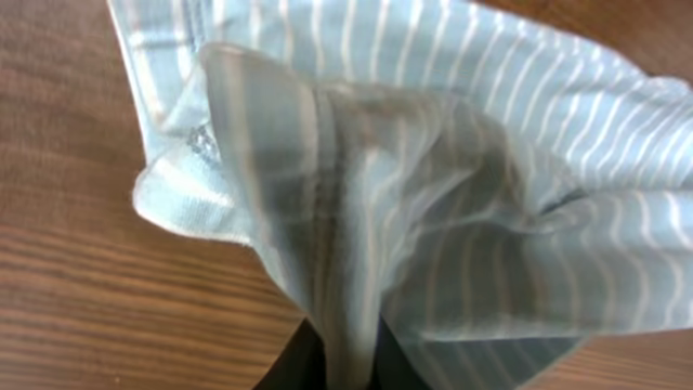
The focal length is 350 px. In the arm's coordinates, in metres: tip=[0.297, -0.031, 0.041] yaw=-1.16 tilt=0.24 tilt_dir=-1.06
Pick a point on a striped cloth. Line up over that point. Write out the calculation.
Striped cloth: at (436, 153)
Where the gripper would land: (314, 223)
Error right in the picture ~ 0.049 m
Error up in the picture ~ 0.028 m
Picture right, in the arm's axes = (cos(yaw), sin(yaw)) = (cos(-1.16), sin(-1.16)) = (0.399, -0.917)
Picture up, in the arm's axes = (-sin(yaw), cos(yaw)) = (0.917, 0.399)
Move = error right * picture right + error up * picture up = 0.049 * (0.399, -0.917) + 0.028 * (0.917, 0.399) = (0.045, -0.034) m
New position = tip + move = (0.297, -0.031) + (0.045, -0.034) = (0.342, -0.065) m
Length of the move = sqrt(0.045**2 + (-0.034)**2) = 0.056 m
Lined up to begin with (within 0.02 m)? 0.056 >= 0.02, so no
